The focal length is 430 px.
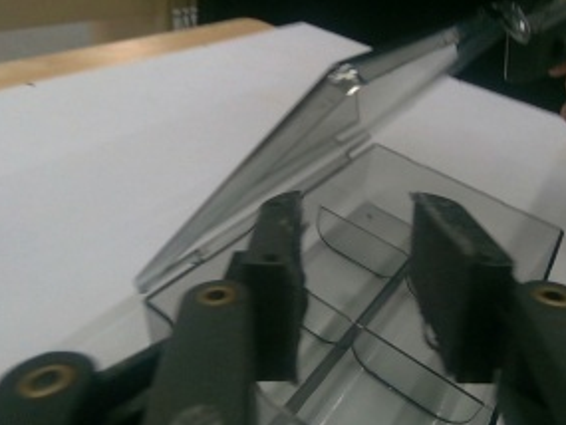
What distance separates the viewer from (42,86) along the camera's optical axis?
1.256ft

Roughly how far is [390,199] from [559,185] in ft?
0.554

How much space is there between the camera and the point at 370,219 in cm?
28.8

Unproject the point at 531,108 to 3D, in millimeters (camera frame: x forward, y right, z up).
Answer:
(495, 296, 125)

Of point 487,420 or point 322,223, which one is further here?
point 322,223

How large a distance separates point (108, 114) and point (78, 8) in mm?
1226

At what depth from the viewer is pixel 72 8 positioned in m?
1.345

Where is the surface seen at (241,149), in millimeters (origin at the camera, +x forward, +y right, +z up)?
(340, -32, 48)

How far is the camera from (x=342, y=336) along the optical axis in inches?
8.21

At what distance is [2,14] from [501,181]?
1398mm

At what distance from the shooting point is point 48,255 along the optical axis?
0.233 m

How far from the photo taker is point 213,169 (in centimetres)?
31.4

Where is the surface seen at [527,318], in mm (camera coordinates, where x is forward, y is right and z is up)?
(60, 36, -16)

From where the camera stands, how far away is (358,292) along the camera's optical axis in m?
0.233

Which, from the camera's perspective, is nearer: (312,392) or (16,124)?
(312,392)

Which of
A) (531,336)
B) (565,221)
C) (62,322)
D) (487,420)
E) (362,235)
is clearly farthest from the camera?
(565,221)

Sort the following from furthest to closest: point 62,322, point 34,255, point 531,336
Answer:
1. point 34,255
2. point 62,322
3. point 531,336

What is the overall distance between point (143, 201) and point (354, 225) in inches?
5.30

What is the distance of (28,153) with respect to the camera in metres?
0.302

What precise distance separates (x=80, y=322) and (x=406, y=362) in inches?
6.01

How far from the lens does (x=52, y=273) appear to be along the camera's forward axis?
0.735ft

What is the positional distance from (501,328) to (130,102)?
0.371 metres

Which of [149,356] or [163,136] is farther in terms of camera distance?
[163,136]
